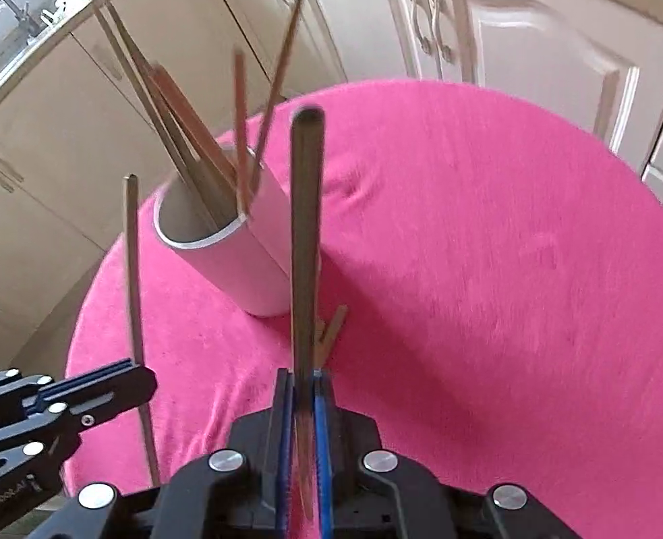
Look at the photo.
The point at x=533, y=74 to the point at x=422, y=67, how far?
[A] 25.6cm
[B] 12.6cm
A
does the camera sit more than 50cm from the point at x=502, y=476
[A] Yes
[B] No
B
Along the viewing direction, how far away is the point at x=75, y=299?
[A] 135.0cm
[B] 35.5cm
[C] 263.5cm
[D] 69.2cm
A
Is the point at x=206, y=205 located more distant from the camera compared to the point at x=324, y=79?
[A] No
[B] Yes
A
